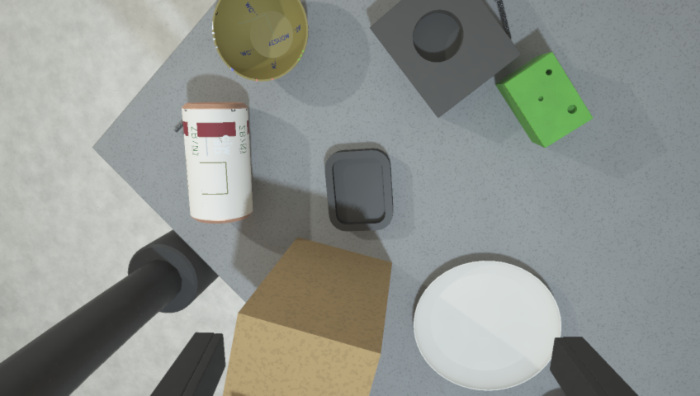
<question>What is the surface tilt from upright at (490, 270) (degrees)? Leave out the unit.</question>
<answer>68</answer>
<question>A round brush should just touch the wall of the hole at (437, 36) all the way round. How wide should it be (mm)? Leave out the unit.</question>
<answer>46</answer>
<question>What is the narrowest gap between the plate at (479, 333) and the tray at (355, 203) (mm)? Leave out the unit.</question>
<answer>81</answer>
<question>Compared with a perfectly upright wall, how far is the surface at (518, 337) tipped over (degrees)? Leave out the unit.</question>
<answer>90</answer>
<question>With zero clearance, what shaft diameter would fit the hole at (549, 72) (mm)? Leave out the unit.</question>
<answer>6</answer>
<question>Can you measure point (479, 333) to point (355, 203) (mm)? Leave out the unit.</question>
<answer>209</answer>
